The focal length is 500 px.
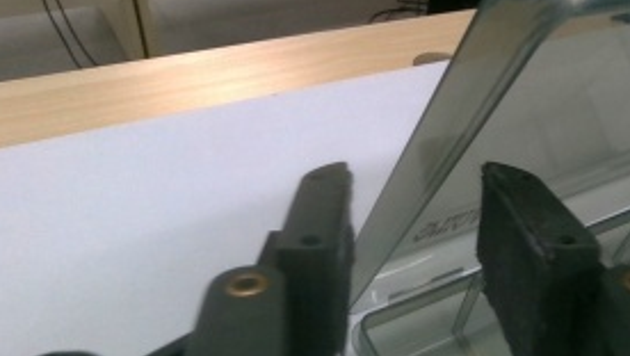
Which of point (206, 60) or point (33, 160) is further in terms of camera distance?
point (206, 60)

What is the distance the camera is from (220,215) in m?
0.246

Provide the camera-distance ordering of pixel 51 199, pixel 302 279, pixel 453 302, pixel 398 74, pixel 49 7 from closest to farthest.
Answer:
pixel 302 279, pixel 453 302, pixel 51 199, pixel 398 74, pixel 49 7

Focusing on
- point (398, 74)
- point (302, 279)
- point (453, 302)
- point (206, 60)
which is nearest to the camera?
point (302, 279)

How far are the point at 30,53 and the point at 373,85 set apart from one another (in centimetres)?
128.1

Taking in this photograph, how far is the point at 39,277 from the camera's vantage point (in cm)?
21.8

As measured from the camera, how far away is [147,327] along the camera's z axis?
0.203 m

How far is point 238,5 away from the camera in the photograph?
1600 mm

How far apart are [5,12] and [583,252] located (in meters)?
1.461

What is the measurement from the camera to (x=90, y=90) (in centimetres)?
35.3

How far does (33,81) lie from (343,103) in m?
0.213

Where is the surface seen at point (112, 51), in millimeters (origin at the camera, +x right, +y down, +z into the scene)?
(-559, -355, 1445)

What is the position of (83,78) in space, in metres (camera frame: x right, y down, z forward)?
(-0.160, -0.069, 0.363)

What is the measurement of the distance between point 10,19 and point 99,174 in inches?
48.57

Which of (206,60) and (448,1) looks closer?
(206,60)

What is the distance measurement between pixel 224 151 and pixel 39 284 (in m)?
0.107

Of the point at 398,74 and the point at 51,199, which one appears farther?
the point at 398,74

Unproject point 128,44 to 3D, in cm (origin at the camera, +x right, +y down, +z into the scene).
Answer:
(-51.8, -37.7, 145.2)

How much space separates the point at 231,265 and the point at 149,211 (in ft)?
0.172

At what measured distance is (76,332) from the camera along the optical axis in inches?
7.92

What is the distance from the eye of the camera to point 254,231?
240 mm

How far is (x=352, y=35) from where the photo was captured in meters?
0.432

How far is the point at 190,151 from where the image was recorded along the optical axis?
278 mm
